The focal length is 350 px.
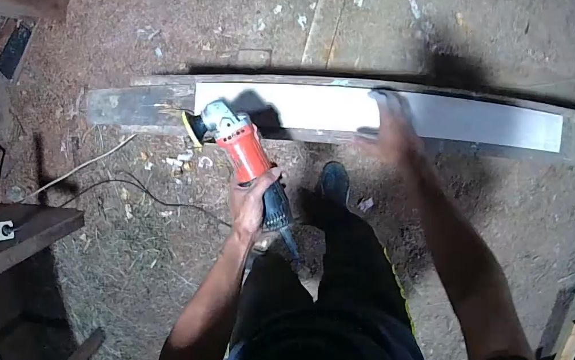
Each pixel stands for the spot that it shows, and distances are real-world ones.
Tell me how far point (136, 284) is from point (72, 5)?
1249 mm

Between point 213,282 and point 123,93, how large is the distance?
0.54 m

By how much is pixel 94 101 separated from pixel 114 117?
0.08m

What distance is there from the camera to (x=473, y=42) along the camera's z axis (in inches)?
42.72

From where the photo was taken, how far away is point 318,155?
1272 millimetres

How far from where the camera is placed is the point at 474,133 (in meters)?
0.72

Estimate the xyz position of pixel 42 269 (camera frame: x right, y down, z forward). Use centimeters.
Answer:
(-116.9, 43.0, 134.5)

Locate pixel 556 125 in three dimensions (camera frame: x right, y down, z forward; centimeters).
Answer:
(67.0, -13.5, 68.2)

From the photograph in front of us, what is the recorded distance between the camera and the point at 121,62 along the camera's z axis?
123.3 centimetres

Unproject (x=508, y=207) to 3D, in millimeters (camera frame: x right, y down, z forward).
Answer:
(913, 115, 1251)

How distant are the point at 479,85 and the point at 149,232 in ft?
4.58

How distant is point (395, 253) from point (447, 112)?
77.3 cm

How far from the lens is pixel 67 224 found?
1219 mm

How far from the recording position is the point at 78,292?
1.41m

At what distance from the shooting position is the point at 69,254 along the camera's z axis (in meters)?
1.39

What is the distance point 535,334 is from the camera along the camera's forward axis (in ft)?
4.46

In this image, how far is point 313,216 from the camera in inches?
51.85
